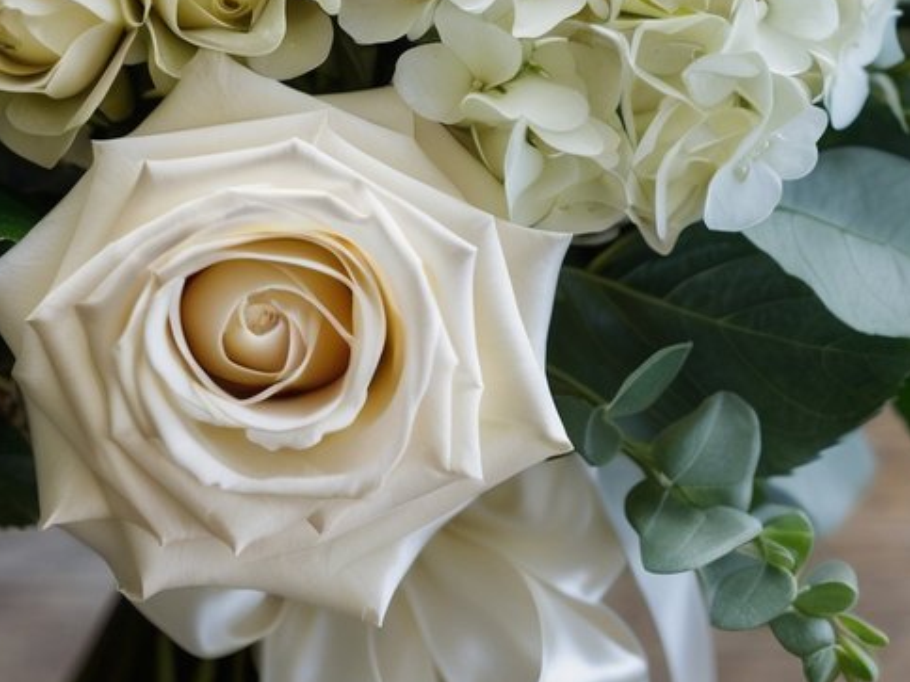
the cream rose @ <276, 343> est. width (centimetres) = 8
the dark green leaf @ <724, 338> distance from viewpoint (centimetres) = 55
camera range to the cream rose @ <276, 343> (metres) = 0.49
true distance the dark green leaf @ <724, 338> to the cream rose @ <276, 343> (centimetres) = 10
